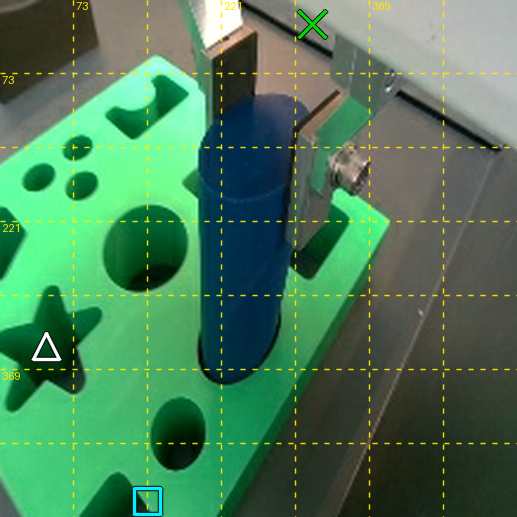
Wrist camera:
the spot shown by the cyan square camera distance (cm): 16.1
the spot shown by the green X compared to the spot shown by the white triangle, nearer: spot shown by the white triangle
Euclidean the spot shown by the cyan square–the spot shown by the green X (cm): 42.0
